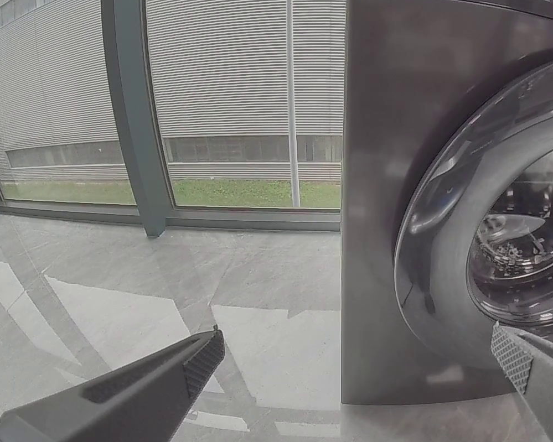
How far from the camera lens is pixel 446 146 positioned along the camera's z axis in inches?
8.24

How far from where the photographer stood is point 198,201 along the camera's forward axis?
1302mm

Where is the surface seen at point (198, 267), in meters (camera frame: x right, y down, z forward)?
(-0.281, 0.167, 1.052)

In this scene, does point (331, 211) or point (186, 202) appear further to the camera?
point (186, 202)

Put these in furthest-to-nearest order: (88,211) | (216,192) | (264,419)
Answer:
1. (88,211)
2. (216,192)
3. (264,419)

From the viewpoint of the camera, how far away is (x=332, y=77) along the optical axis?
895mm

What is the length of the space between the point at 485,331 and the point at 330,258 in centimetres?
68.6

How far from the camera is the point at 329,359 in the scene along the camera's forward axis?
26.76 inches

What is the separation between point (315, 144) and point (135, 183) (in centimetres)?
72.7

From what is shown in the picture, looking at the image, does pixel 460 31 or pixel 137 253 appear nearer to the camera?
pixel 460 31

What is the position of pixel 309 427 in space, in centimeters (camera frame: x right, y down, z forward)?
(4.7, 43.8, 54.6)

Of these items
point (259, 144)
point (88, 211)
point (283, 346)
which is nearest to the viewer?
point (283, 346)

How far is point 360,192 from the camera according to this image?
11.39 inches

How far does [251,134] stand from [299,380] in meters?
0.83

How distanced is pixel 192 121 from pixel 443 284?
1066mm

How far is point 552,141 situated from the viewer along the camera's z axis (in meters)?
0.19

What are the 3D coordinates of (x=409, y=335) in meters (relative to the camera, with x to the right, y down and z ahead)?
(0.191, 0.178, 0.389)

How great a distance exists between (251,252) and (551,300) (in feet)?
3.06

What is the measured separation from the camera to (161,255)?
1131mm

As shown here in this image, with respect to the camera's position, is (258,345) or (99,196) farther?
(99,196)

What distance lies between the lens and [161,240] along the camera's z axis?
4.001 ft

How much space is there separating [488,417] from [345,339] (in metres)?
0.42

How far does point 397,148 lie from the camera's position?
0.25m
